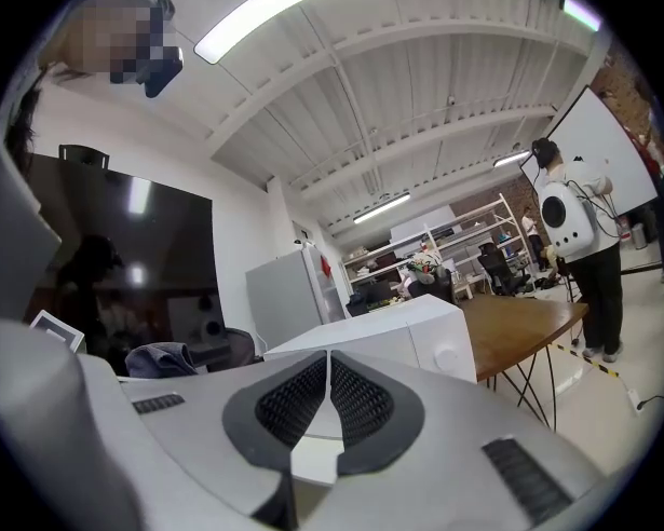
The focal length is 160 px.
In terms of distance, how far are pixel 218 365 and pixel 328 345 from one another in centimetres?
61.0

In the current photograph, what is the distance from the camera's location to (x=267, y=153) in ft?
5.452

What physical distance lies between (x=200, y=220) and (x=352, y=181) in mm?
2625

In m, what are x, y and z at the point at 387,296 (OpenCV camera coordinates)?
(1.100, 0.615, 3.135)

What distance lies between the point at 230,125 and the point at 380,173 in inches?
95.81

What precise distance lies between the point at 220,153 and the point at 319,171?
1.354 meters

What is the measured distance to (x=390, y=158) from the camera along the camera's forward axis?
2.077m

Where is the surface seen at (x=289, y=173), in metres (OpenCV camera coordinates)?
(-0.595, -1.315, 2.090)

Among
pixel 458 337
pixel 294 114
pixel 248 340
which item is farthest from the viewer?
pixel 294 114

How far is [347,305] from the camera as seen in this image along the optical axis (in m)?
2.611

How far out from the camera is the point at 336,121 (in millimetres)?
1521

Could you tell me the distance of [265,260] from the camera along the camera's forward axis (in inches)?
60.27

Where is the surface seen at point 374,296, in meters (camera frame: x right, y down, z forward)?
(0.864, 0.632, 3.254)

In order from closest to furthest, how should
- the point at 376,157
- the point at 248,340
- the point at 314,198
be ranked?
1. the point at 248,340
2. the point at 376,157
3. the point at 314,198

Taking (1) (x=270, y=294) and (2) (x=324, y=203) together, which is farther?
(2) (x=324, y=203)

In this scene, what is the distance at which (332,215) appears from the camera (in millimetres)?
3583

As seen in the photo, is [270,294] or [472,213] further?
[472,213]

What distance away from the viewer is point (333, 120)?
150.1 centimetres

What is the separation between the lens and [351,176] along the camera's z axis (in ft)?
7.517

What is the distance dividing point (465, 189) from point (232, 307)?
499.0 centimetres

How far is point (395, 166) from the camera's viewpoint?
2.549 meters

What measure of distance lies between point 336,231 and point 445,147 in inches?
115.37

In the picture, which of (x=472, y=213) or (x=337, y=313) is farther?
(x=472, y=213)
